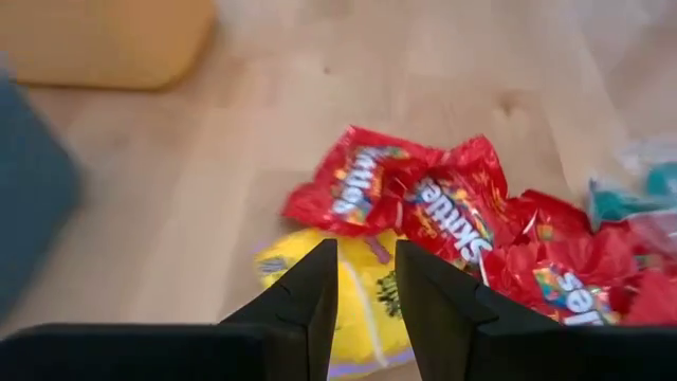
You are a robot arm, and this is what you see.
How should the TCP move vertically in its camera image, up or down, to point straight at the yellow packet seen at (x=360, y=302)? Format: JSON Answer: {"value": "down"}
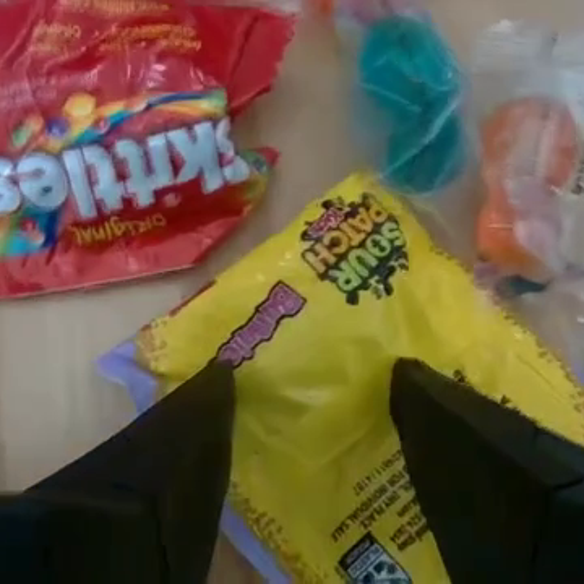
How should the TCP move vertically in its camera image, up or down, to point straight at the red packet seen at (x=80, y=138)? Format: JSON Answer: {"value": "up"}
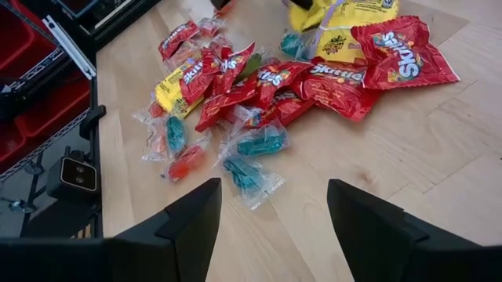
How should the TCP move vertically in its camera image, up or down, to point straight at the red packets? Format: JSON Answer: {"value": "up"}
